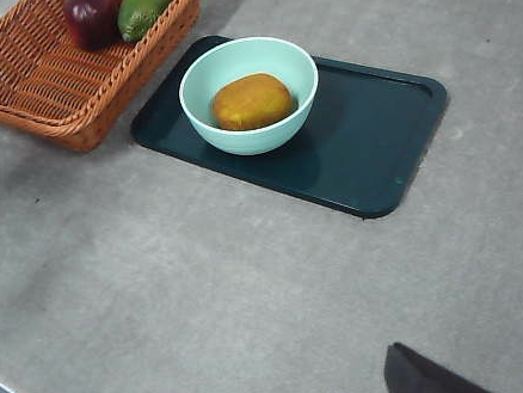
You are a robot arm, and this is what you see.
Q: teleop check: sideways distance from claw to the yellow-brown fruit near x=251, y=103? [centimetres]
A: 5.5 to the right
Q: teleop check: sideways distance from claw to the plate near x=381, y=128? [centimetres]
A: 17.3 to the right
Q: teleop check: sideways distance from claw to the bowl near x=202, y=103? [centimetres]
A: 1.4 to the right
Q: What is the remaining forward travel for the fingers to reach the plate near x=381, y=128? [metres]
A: 0.379
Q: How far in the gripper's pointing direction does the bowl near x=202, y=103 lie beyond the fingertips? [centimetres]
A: 40.1
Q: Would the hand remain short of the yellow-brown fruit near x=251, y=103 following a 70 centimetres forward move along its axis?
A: No.
